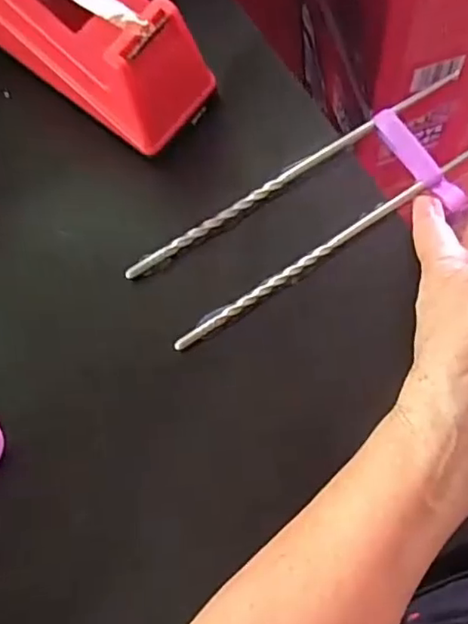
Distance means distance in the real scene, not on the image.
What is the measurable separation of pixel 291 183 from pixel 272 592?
0.222 meters

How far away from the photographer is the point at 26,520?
1.069 ft

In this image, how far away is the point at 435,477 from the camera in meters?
0.252

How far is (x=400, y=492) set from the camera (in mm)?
250

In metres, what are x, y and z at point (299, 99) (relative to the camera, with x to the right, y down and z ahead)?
(0.041, -0.123, 0.373)

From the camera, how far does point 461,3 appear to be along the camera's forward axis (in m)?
0.448

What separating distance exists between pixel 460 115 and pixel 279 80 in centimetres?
31.5

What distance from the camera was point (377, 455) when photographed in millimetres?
261

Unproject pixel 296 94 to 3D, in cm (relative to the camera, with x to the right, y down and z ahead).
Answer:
(3.9, -12.6, 37.4)

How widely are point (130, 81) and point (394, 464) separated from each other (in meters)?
0.226

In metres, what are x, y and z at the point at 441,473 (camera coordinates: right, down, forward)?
(0.092, 0.071, 0.252)

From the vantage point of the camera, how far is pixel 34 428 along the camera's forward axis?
338 mm

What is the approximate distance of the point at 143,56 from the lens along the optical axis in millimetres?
325

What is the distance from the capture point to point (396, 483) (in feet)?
0.828

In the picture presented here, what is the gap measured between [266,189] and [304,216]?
0.026m

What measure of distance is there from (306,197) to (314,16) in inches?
14.60

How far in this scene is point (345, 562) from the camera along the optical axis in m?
0.241

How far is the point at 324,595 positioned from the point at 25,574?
0.166 metres

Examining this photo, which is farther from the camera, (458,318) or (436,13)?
(436,13)
